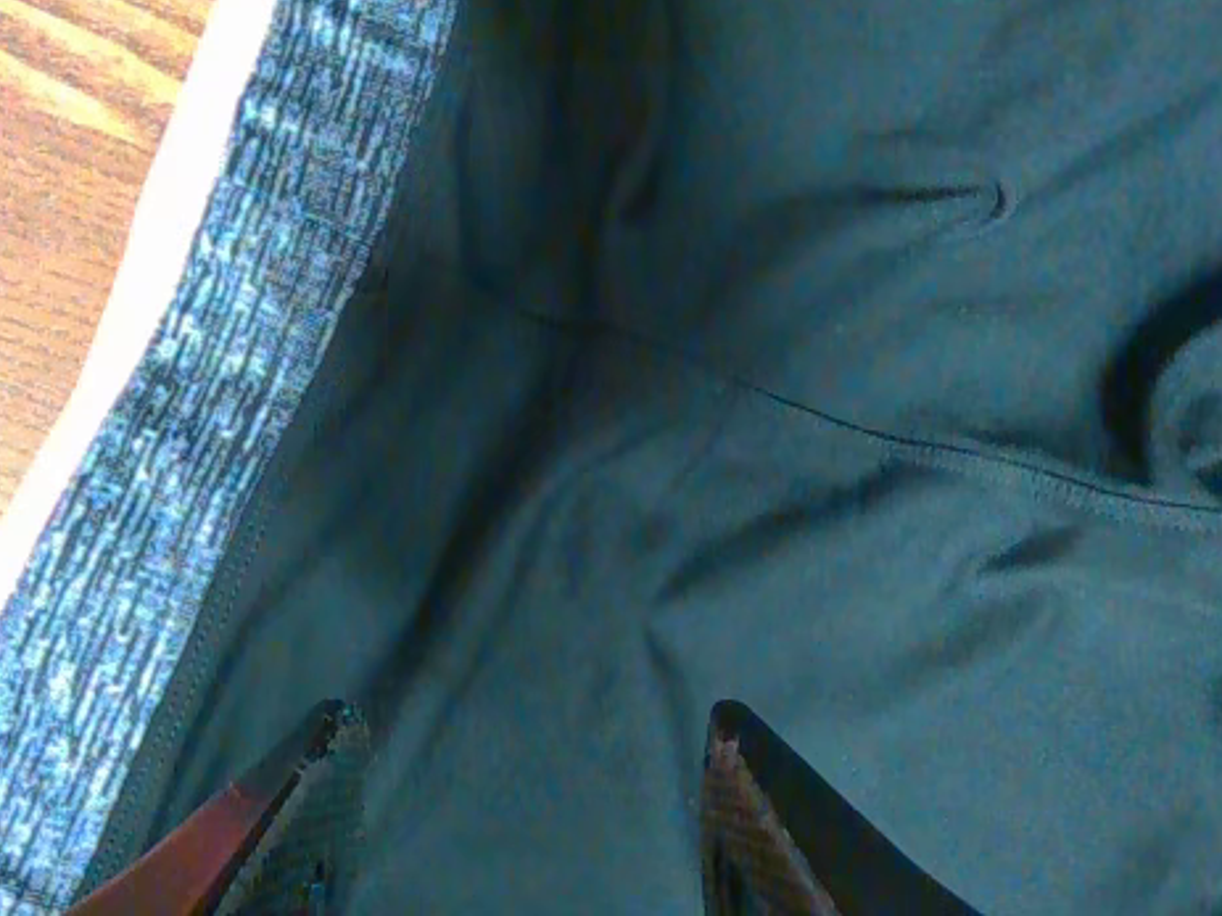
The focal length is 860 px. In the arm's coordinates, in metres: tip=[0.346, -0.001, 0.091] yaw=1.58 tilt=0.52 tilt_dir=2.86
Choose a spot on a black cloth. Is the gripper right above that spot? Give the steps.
Black cloth: pixel (835, 397)
Going straight down, the gripper lands at: (444, 608)
Gap right in the picture ≈ 0.095 m
Gap up in the picture ≈ 0.050 m
Picture right, in the arm's axes = (cos(yaw), sin(yaw)) = (cos(1.58), sin(1.58)) = (-0.009, 1.000)
Picture up, in the arm's axes = (-sin(yaw), cos(yaw)) = (-1.000, -0.009)
Move = gap right * picture right + gap up * picture up = 0.095 * (-0.009, 1.000) + 0.050 * (-1.000, -0.009) = (-0.051, 0.095) m
New position = tip + move = (0.346, -0.001) + (-0.051, 0.095) = (0.295, 0.094) m
Length of the move = sqrt((-0.051)^2 + 0.095^2) = 0.108 m
Lined up (within 0.02 m)? 0.108 >= 0.02, so no
